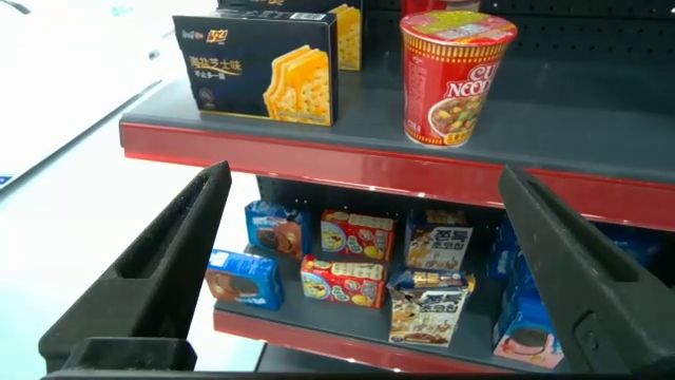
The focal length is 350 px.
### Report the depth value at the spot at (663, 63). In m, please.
0.483 m

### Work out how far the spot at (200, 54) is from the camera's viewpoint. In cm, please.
36.3 cm

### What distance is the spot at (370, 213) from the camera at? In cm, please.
72.5 cm

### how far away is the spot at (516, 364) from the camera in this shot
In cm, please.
56.7 cm

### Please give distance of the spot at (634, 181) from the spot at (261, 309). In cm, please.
56.4 cm

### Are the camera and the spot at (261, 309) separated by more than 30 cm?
yes

